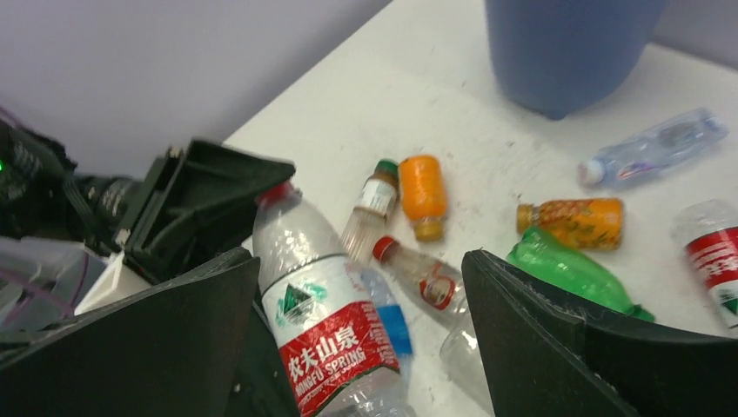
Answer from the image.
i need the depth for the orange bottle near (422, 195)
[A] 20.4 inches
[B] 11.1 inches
[A]
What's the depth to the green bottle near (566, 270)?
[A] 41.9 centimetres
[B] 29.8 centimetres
[A]
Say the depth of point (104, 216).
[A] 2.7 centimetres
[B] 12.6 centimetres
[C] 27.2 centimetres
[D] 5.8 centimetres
[C]
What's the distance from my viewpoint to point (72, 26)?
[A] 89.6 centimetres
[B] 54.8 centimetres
[B]
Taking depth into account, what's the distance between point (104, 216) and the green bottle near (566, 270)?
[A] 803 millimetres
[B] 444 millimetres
[B]
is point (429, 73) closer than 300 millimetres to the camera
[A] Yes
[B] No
[B]
